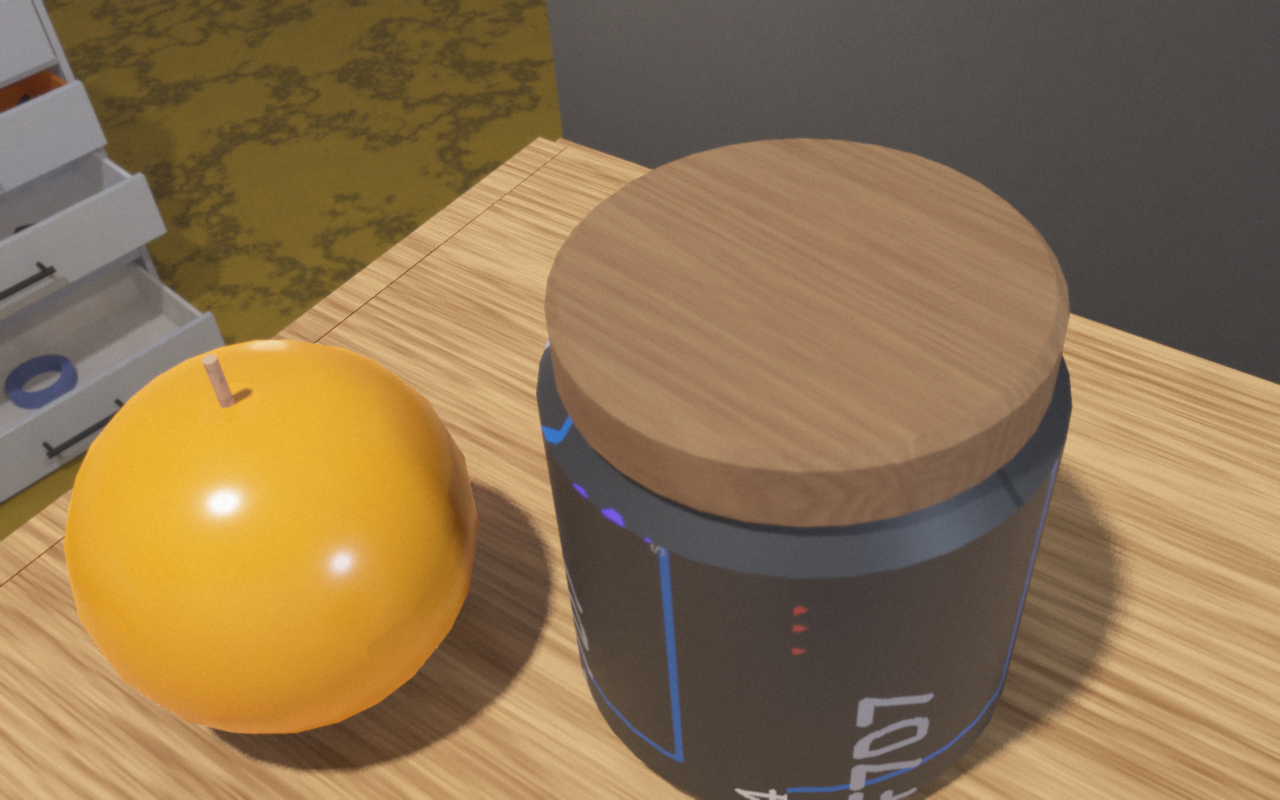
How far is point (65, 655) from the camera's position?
0.262 metres

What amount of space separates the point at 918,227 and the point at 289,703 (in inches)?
5.20

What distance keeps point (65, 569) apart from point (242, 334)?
78.41 inches

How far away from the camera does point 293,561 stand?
0.662 ft

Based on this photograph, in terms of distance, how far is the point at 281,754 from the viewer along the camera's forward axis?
0.241 m

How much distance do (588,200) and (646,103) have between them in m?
0.869

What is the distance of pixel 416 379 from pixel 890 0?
78.5 centimetres

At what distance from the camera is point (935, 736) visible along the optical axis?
21.0 centimetres

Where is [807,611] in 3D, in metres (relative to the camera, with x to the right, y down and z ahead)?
(0.024, 0.030, 0.177)

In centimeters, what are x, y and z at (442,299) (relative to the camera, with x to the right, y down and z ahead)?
(-5.5, -2.8, 34.1)

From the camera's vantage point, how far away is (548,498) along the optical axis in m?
0.285

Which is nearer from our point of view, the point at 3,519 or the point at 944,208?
the point at 944,208

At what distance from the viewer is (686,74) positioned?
1157 millimetres

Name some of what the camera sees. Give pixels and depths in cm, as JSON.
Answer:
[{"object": "jar", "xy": [802, 461], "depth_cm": 16.1}]

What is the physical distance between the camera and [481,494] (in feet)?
0.943

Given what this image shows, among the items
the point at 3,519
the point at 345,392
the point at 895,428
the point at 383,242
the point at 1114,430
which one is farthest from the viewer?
the point at 383,242

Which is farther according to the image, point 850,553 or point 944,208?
point 944,208

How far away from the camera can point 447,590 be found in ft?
0.735
